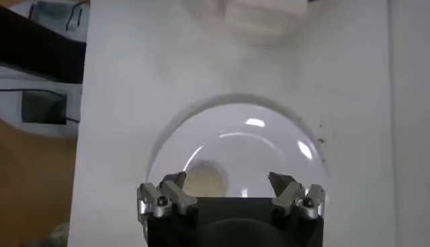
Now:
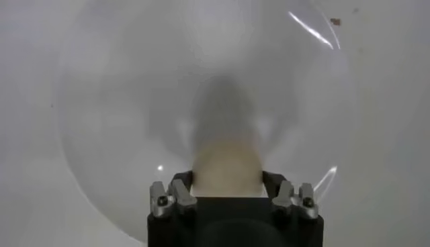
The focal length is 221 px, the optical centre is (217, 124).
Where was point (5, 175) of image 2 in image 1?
[107, 226]
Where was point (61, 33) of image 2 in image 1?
[151, 140]
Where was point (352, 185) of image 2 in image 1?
out of view
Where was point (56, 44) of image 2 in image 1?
[147, 147]
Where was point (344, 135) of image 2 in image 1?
[324, 217]
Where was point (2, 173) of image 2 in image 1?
[106, 225]
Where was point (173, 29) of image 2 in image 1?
[218, 144]
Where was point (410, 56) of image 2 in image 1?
[372, 164]
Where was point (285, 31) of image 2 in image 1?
[288, 148]
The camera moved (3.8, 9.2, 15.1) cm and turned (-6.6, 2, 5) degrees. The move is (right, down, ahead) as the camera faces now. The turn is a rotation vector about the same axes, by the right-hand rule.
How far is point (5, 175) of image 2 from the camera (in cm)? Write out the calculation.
Same point in image 1: (107, 226)
Lens distortion: small
Without the rotation = (107, 226) rotated by (6.6, -2, -5) degrees = (111, 207)
Disparity in x = 111 - 5 = 106 px
Pixels from centre = 111 - 217 = -106 px
Depth = (focal length * move right - pixels from centre * move ahead) / disparity = (221 * 3.8 - (-106) * 15.1) / 106 = (839.8 - (-1600.6)) / 106 = 2440.4 / 106 = 23.0 cm
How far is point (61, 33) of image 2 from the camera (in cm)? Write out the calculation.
Same point in image 1: (151, 140)
Lens distortion: small
Without the rotation = (151, 140) rotated by (6.6, -2, -5) degrees = (143, 121)
Disparity in y = 121 - 33 = 88 px
Pixels from centre = 121 - 124 = -3 px
Depth = (focal length * move down - pixels from centre * move ahead) / disparity = (221 * 9.2 - (-3) * 15.1) / 88 = (2033.2 - (-45.3)) / 88 = 2078.5 / 88 = 23.6 cm
